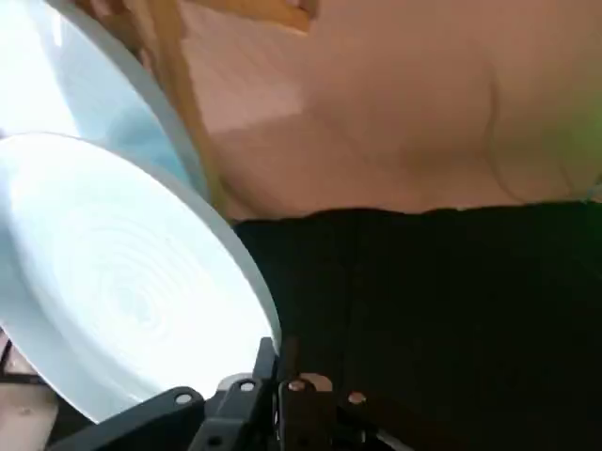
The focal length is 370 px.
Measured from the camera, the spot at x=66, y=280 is 20.5 centimeters away.
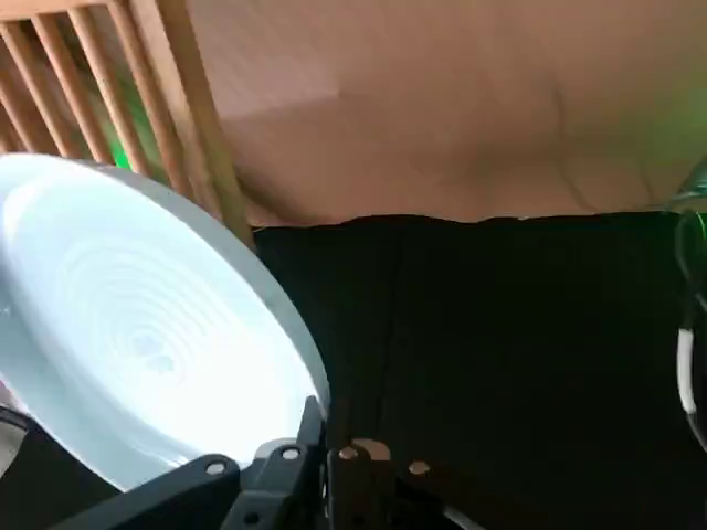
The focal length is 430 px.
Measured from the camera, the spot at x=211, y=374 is 17.4 centimeters away.
